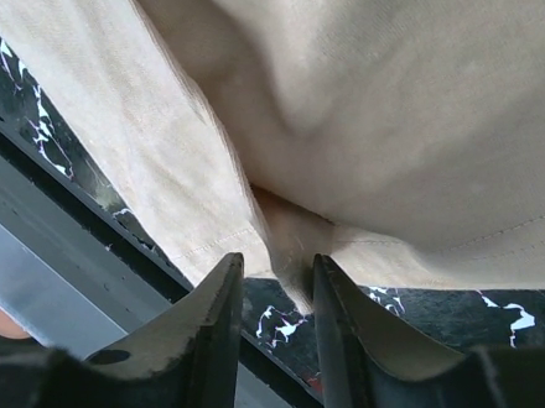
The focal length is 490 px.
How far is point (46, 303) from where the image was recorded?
50.3 centimetres

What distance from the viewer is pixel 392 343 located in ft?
0.258

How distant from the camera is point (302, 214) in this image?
164 mm

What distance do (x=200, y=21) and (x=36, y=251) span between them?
0.325 meters

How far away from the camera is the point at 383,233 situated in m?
0.156

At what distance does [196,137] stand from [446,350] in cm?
10.2

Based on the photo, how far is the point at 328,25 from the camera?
0.118 m

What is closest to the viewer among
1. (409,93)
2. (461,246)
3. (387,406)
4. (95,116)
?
(387,406)

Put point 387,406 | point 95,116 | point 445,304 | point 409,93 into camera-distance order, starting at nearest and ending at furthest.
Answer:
point 387,406
point 409,93
point 445,304
point 95,116

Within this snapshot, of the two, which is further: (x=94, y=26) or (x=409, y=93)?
(x=94, y=26)

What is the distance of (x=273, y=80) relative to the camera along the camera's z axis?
0.140 m

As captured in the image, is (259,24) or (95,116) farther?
(95,116)

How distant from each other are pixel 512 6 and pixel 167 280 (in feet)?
0.845

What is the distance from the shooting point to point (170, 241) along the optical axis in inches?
8.43

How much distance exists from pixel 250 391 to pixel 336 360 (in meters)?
0.271

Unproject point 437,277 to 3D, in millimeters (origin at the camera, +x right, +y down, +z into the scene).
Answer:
(52, 23, 152)

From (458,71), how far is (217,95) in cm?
7.1

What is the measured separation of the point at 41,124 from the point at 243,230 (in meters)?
0.133

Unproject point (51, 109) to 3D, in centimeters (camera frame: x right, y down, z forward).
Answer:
(-10.5, -4.5, 23.0)

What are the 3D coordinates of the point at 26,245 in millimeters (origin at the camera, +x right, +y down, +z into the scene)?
(-202, 34, 400)

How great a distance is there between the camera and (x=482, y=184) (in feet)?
0.407

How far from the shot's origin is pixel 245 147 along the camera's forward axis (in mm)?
159

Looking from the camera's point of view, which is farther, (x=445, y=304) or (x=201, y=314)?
(x=445, y=304)
